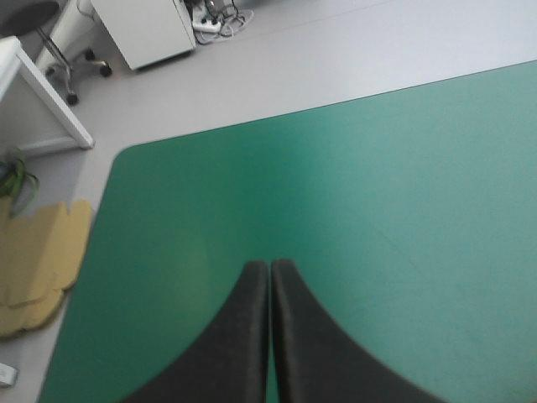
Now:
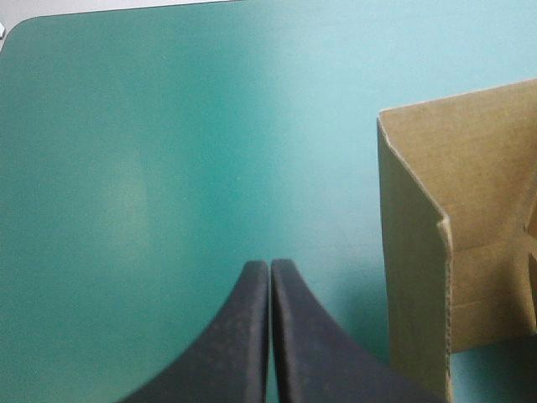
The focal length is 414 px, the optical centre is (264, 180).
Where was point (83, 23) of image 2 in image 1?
[164, 143]
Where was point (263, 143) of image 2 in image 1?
[285, 212]
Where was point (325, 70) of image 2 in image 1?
[326, 157]
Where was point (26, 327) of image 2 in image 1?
[141, 343]
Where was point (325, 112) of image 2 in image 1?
[327, 187]
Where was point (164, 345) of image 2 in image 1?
hidden
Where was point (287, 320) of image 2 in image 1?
on the gripper
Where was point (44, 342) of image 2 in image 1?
[152, 352]
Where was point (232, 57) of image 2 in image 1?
[262, 155]
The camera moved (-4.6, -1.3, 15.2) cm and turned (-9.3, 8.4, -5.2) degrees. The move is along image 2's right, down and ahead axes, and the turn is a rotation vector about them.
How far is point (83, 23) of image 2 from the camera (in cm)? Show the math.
In image 1: (164, 143)
Lens distortion: small
Corrected for the turn = (164, 143) rotated by (9.3, -8.4, 5.2) degrees = (100, 57)
Parallax in y = 57 - 23 = 34 px
Pixels from centre = 57 - 180 = -123 px
Depth = (focal length * move down - pixels from centre * move ahead) / parallax = (414 * (-1.3) - (-123) * 15.2) / 34 = (-538.2 - (-1869.6)) / 34 = 1331.4 / 34 = 39.2 cm
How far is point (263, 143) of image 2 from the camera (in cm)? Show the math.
In image 1: (285, 212)
Lens distortion: small
Corrected for the turn = (285, 212) rotated by (9.3, -8.4, 5.2) degrees = (224, 144)
Parallax in x = 224 - 263 = -39 px
Pixels from centre = 224 - 264 = -40 px
Depth = (focal length * move right - pixels from centre * move ahead) / parallax = (414 * (-4.6) - (-40) * 15.2) / (-39) = (-1904.4 - (-608)) / (-39) = -1296.4 / (-39) = 33.2 cm
